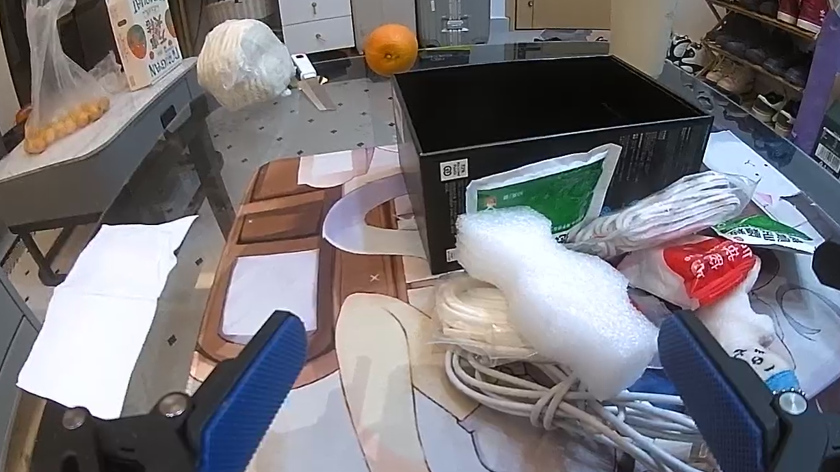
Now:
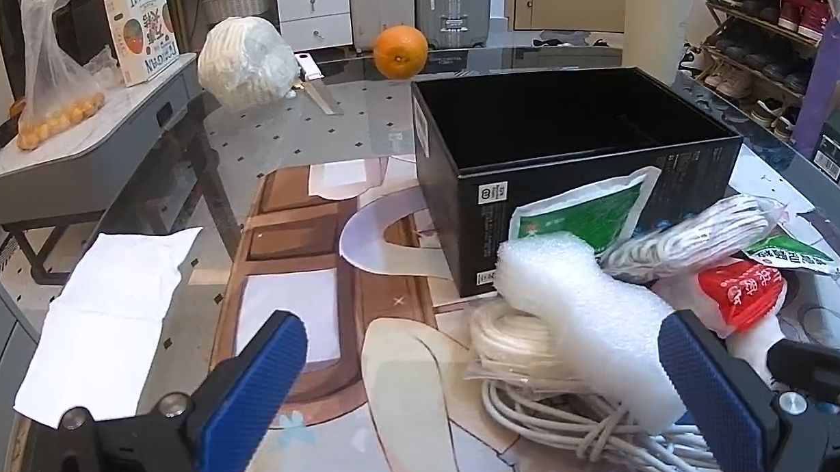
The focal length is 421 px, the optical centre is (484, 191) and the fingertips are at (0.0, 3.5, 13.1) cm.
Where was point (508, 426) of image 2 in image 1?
[467, 393]
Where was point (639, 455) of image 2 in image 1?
[593, 425]
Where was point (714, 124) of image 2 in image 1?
[685, 105]
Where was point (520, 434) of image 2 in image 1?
[479, 401]
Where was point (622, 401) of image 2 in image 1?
[571, 367]
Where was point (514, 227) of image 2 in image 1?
[472, 200]
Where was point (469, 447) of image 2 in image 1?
[431, 413]
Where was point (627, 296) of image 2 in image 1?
[578, 264]
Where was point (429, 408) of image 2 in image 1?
[396, 376]
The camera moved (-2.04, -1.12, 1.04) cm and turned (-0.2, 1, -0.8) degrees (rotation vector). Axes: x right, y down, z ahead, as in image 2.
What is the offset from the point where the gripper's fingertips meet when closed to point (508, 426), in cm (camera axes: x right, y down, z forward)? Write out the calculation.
In image 1: (467, 393)
Lens distortion: too large to triangulate
Estimated depth ≈ 14.7 cm
Right of the camera ≈ 0.9 cm
Down from the camera ≈ 9.2 cm
Offset = (right, down, depth) - fingertips = (0.9, 9.2, 14.7) - (0.0, 3.5, 13.1) = (0.9, 5.7, 1.6) cm
Is that point where the fingertips would close? no
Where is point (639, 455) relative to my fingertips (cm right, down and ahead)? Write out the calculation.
In image 1: (593, 425)
Lens distortion: too large to triangulate
Estimated depth ≈ 12.0 cm
Right of the camera ≈ 5.5 cm
Down from the camera ≈ 9.3 cm
Offset = (right, down, depth) - fingertips = (5.5, 9.3, 12.0) - (0.0, 3.5, 13.1) = (5.5, 5.8, -1.1) cm
Is that point where the fingertips would close? no
